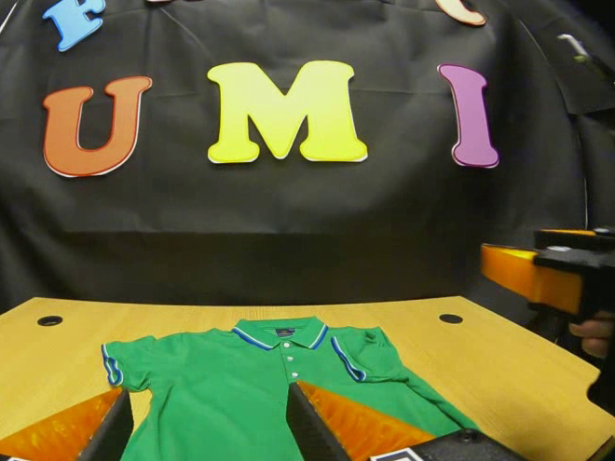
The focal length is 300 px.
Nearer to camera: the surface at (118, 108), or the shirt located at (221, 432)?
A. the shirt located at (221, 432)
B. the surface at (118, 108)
A

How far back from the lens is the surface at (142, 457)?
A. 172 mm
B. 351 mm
A

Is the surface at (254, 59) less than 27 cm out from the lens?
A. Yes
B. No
B

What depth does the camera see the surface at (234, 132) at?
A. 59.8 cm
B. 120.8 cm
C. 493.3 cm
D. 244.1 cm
A

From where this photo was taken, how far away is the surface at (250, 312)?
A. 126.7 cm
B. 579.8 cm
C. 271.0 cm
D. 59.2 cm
D

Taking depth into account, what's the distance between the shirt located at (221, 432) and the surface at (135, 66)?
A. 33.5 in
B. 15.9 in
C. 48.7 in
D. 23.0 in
A

